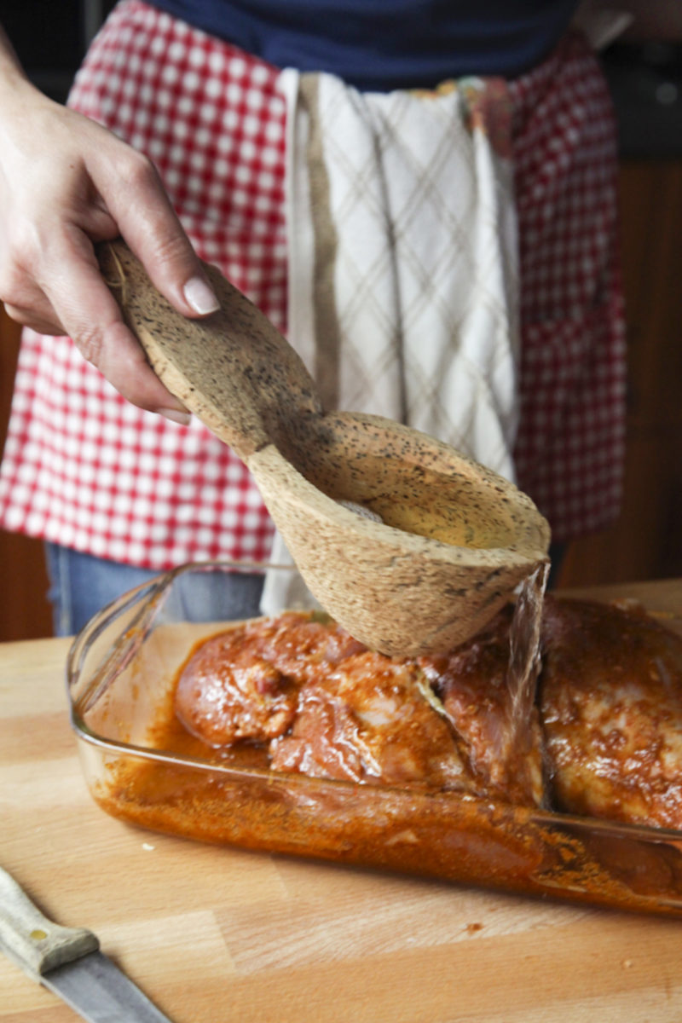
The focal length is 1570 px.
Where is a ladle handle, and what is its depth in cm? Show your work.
Pixel: (216, 355)
Edges: (97, 252), (300, 429)
Size in pixels = √((300 − 97)² + (429 − 252)²) = 269 px
Physical size ≈ 13.3 cm
Distance = focal length × physical size / size in pixels = 1570 × 13.3 / 269 = 77.6 cm
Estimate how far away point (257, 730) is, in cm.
81.2
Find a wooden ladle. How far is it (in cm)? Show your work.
Pixel: (334, 461)
Edges: (98, 256), (494, 612)
Size in pixels = √((494 − 98)² + (612 − 256)²) = 532 px
Physical size ≈ 25.9 cm
Distance = focal length × physical size / size in pixels = 1570 × 25.9 / 532 = 76.4 cm
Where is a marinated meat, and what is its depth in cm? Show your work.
Pixel: (360, 708)
Edges: (182, 674), (538, 745)
Size in pixels = √((538 − 182)² + (745 − 674)²) = 363 px
Physical size ≈ 18.4 cm
Distance = focal length × physical size / size in pixels = 1570 × 18.4 / 363 = 79.6 cm
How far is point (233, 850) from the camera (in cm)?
77.3
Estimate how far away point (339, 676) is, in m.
0.807
